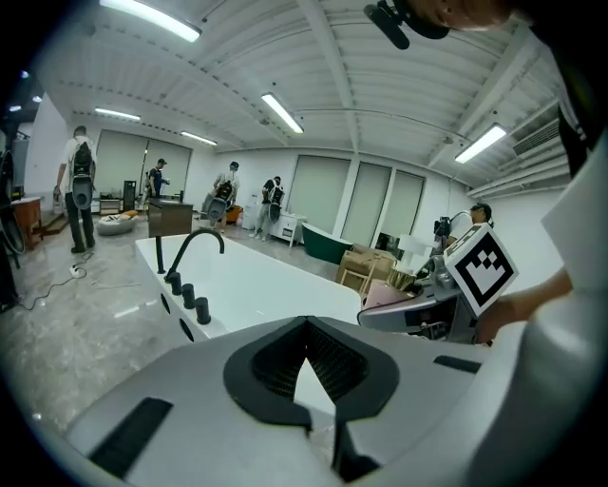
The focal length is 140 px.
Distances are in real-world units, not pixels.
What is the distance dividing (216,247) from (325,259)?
2538 mm

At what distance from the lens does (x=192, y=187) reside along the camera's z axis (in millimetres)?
5273

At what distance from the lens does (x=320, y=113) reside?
2219 millimetres

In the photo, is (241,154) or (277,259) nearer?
(277,259)

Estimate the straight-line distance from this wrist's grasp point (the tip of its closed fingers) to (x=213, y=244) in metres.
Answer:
1.453

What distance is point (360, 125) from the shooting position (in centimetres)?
227.3

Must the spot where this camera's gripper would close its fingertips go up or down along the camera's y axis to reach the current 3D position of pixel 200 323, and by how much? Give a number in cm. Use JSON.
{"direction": "down", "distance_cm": 20.4}

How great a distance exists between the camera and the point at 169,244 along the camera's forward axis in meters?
0.933

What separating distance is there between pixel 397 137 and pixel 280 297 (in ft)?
11.607

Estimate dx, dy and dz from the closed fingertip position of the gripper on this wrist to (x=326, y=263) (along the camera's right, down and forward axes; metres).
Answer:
(0.496, 0.382, 3.105)

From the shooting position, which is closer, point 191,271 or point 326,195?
point 191,271

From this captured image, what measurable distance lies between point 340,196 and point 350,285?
2386 millimetres

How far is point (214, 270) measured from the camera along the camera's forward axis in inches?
49.96

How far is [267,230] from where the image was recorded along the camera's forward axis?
3.746 metres

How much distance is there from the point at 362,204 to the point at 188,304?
3.809 m

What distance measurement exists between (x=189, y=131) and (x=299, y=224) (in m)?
4.735

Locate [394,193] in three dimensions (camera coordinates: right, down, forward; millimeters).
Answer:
(2234, -1265, 3100)

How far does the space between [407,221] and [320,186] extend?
7.945 ft

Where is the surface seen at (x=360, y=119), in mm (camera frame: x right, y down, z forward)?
(1064, -2368, 2102)

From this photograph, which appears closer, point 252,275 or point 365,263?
point 252,275

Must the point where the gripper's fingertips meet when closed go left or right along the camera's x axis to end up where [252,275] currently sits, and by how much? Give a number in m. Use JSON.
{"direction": "left", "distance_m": 0.438}

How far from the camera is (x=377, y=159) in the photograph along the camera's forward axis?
3072 millimetres

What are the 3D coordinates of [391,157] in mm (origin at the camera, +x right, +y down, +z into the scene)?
(2046, -2040, 2749)

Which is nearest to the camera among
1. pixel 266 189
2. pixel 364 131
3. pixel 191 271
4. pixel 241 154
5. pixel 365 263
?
pixel 191 271

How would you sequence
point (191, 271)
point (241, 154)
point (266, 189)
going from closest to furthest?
point (191, 271)
point (266, 189)
point (241, 154)

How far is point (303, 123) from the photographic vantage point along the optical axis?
2.689 meters

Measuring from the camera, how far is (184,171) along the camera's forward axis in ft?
14.217
